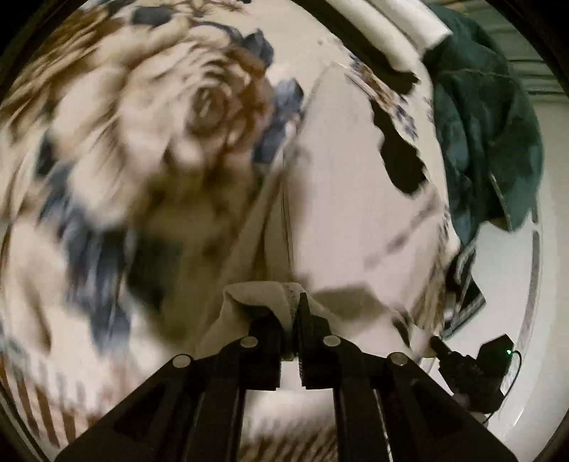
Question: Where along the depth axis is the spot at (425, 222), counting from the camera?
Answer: 31.7 cm

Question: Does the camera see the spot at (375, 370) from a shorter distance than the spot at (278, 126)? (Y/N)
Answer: Y

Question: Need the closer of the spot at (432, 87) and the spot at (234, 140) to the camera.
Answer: the spot at (234, 140)

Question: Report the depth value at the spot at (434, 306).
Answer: 39.3 cm

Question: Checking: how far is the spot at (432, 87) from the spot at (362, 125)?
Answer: 39.5 cm

